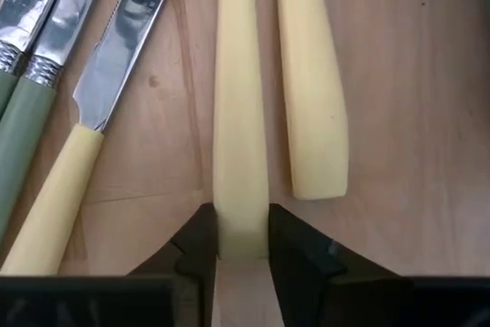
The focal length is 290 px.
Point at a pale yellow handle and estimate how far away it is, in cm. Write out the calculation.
Location: (37, 251)
Edge pixels: (37, 197), (75, 216)
Span in pixels = √((75 − 37)² + (216 − 197)²) = 42 px
True span ≈ 1.3 cm
Depth = focal length × true span ÷ span in pixels = 290 × 1.3 ÷ 42 = 9.0 cm
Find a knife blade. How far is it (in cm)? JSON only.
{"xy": [21, 14], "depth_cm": 9.2}
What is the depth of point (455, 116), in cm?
9.6
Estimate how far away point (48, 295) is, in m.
0.035
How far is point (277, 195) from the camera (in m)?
0.102
